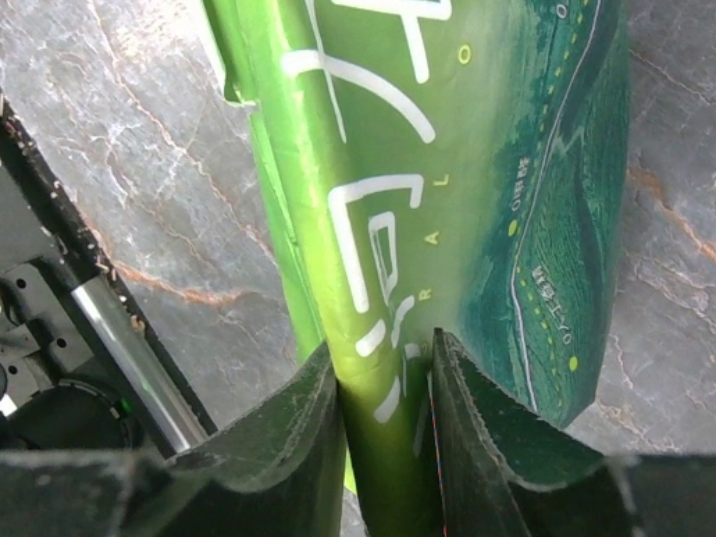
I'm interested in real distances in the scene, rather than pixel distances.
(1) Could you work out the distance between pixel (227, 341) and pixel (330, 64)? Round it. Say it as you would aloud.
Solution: Twenty-six centimetres
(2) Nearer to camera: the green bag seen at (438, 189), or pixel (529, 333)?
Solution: The green bag seen at (438, 189)
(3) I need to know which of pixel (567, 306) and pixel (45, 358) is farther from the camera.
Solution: Pixel (45, 358)
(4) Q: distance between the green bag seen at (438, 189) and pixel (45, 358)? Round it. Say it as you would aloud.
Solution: Thirty-two centimetres
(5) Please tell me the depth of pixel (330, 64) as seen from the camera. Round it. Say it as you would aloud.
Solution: Ten centimetres
